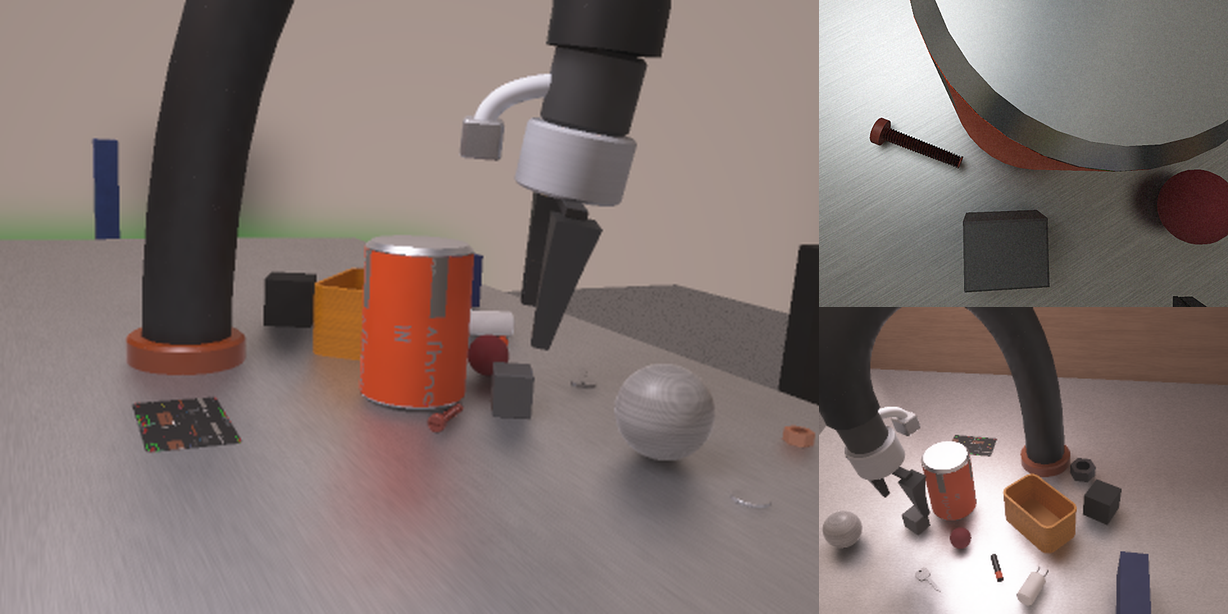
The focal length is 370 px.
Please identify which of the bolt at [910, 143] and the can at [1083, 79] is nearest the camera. can
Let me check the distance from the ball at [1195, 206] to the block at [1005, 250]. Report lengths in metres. 0.076
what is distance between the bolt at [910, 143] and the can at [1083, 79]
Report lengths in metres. 0.112
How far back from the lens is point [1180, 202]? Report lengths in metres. 0.148
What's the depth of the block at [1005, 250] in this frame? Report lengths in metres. 0.136
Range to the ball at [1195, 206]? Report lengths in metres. 0.145
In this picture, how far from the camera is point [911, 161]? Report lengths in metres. 0.162
